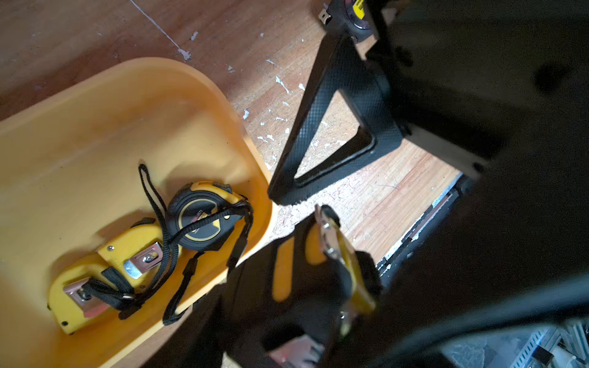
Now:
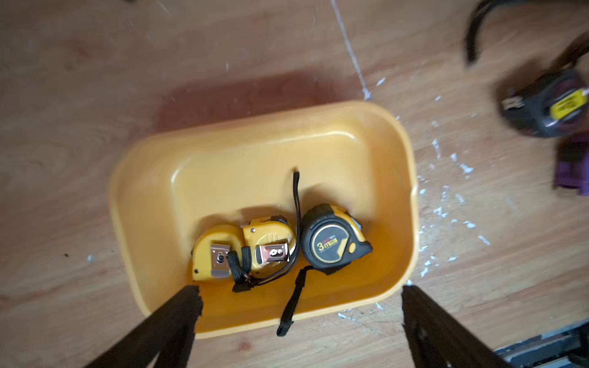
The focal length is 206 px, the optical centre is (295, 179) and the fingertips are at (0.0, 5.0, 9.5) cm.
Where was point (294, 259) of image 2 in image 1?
[175, 253]
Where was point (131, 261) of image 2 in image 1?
out of view
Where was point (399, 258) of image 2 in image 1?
[269, 201]
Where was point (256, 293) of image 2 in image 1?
[146, 306]
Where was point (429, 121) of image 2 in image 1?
[263, 60]
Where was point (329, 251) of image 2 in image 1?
[203, 228]
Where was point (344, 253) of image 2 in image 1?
[221, 222]
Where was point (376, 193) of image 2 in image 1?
[238, 151]
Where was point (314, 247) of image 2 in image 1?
[186, 231]
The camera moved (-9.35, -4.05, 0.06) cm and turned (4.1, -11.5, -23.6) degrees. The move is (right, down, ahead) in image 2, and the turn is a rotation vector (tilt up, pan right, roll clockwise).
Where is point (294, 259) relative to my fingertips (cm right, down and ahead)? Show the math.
In image 1: (175, 253)
Lens distortion: small
Corrected for the turn = (175, 253) rotated by (-4.1, 11.5, 23.6) degrees = (203, 219)
Parallax in x = 203 - 294 = -91 px
Pixels from centre = 203 - 295 = -92 px
Depth = (focal length * move right - pixels from centre * move ahead) / parallax = (206 * (-9.35) - (-92) * 0.06) / (-91) = (-1926.1 - (-5.52)) / (-91) = -1920.58 / (-91) = 21.1 cm
Right of the camera ≈ -0.1 cm
Down from the camera ≈ 7.6 cm
Offset = (right, down, depth) - fingertips = (-0.1, 7.6, 21.1) - (0.0, 5.0, 9.5) = (-0.1, 2.6, 11.6) cm
Between the fingers? no
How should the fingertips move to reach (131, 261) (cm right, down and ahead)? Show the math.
In image 1: out of view, so can't triangulate
Depth ≈ 16.8 cm
Right of the camera ≈ -13.5 cm
Down from the camera ≈ 6.2 cm
Offset = (right, down, depth) - fingertips = (-13.5, 6.2, 16.8) - (0.0, 5.0, 9.5) = (-13.5, 1.2, 7.3) cm
Between the fingers? no
